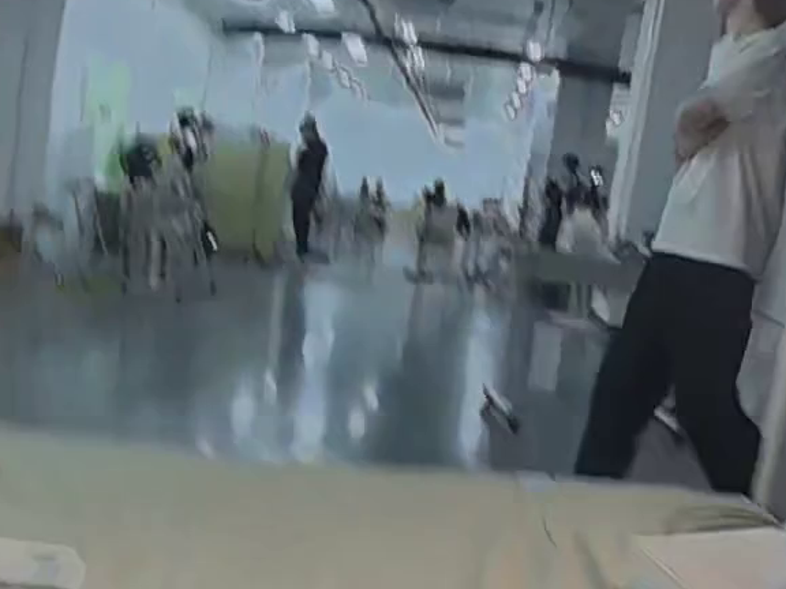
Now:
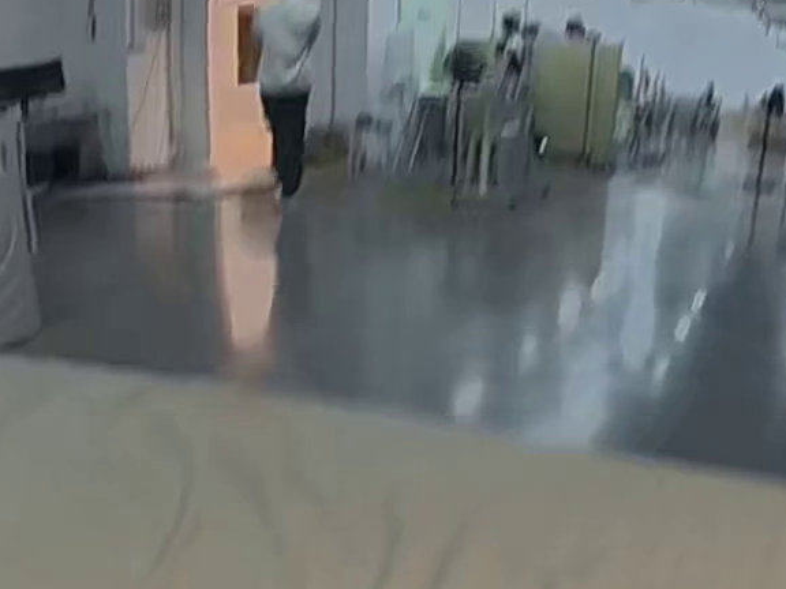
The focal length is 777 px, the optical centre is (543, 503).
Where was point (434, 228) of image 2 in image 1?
[105, 323]
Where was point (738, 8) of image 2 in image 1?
[408, 107]
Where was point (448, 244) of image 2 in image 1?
[118, 338]
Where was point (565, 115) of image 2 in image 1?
[234, 210]
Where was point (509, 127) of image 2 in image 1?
[180, 222]
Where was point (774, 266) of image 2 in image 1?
[436, 353]
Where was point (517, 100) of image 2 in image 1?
[188, 195]
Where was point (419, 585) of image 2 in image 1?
[91, 532]
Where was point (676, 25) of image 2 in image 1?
[349, 123]
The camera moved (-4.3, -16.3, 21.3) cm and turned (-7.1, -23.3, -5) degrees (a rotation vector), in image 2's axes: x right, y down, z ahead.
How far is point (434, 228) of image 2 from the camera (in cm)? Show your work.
Match in image 1: (105, 323)
Lens distortion: too large to triangulate
Depth by eye ≈ 449.7 cm
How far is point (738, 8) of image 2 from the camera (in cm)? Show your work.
Match in image 1: (408, 107)
Lens distortion: too large to triangulate
Depth by eye ≈ 568.4 cm
